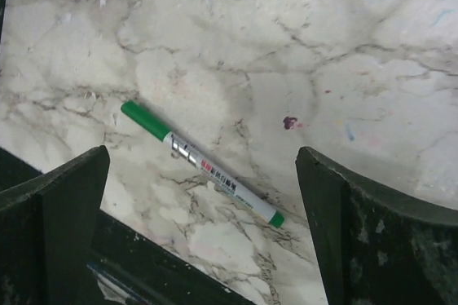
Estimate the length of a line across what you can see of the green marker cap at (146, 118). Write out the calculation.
True span ~ 4.1 cm
Edges: (124, 103), (167, 134)
Span in pixels = sqrt((167 - 124)**2 + (134 - 103)**2) = 53 px
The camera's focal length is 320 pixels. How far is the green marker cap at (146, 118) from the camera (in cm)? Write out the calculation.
Depth = focal length * true span / span in pixels = 320 * 4.1 / 53 = 24.8 cm
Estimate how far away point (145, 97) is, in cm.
24.7
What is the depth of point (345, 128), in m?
0.191
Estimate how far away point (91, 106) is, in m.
0.271
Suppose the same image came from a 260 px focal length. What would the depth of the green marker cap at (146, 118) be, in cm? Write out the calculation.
Depth = focal length * true span / span in pixels = 260 * 4.1 / 53 = 20.1 cm
